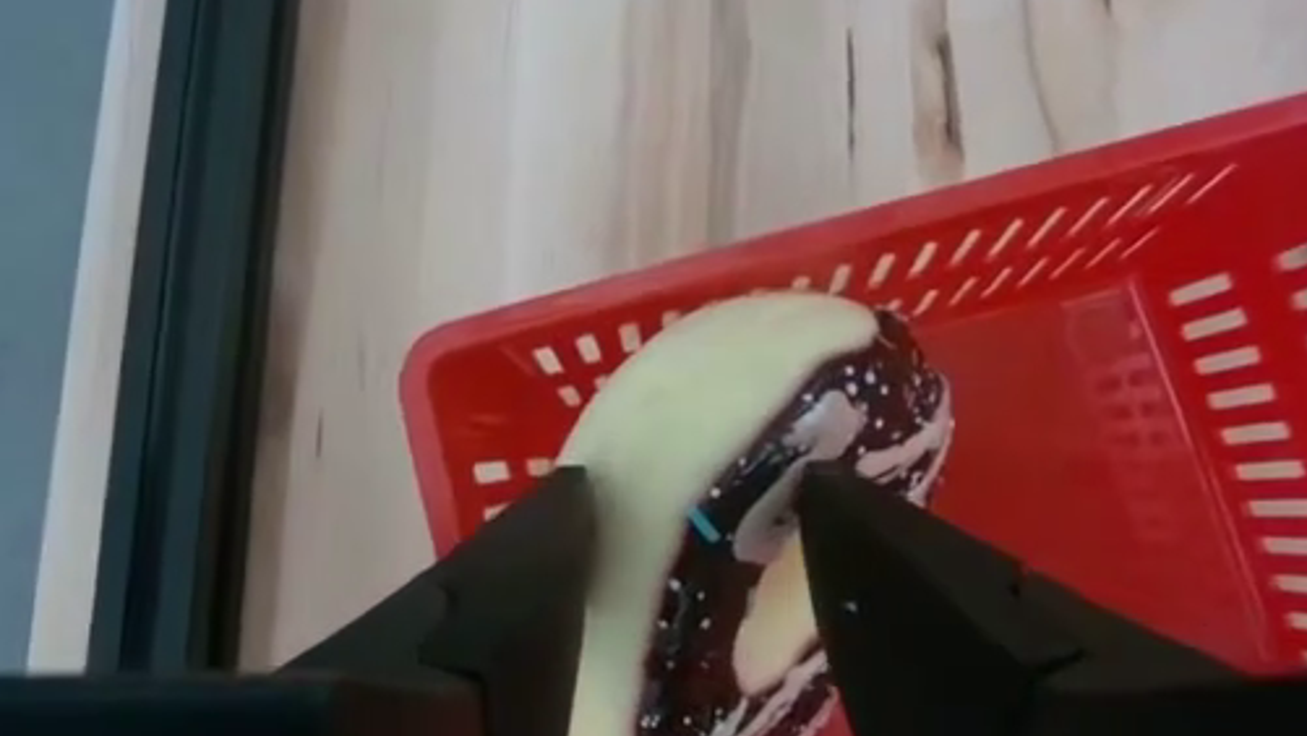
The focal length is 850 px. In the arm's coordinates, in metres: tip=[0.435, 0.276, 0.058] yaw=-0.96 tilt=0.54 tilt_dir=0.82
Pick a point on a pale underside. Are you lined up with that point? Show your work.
Pale underside: pixel (619, 523)
Where the gripper would land: (704, 497)
Gap right in the picture ≈ -0.010 m
Gap up in the picture ≈ -0.003 m
Picture right, in the arm's axes = (cos(yaw), sin(yaw)) = (cos(-0.96), sin(-0.96)) = (0.574, -0.819)
Picture up, in the arm's axes = (-sin(yaw), cos(yaw)) = (0.819, 0.574)
Move = gap right × picture right + gap up × picture up = -0.010 × (0.574, -0.819) + (-0.003) × (0.819, 0.574) = (-0.008, 0.006) m
New position = tip + move = (0.435, 0.276) + (-0.008, 0.006) = (0.427, 0.282) m
Distance to move = √((-0.008)² + 0.006²) = 0.010 m
Lined up (within 0.02 m)? 0.010 < 0.02, so yes
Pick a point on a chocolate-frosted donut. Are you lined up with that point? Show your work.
Chocolate-frosted donut: pixel (757, 478)
Where the gripper would land: (704, 497)
Gap right in the picture ≈ 0.007 m
Gap up in the picture ≈ 0.001 m
Picture right, in the arm's axes = (cos(yaw), sin(yaw)) = (cos(-0.96), sin(-0.96)) = (0.574, -0.819)
Picture up, in the arm's axes = (-sin(yaw), cos(yaw)) = (0.819, 0.574)
Move = gap right × picture right + gap up × picture up = 0.007 × (0.574, -0.819) + 0.001 × (0.819, 0.574) = (0.005, -0.005) m
New position = tip + move = (0.435, 0.276) + (0.005, -0.005) = (0.440, 0.271) m
Distance to move = √(0.005² + (-0.005)²) = 0.007 m
Lined up (within 0.02 m)? 0.007 < 0.02, so yes
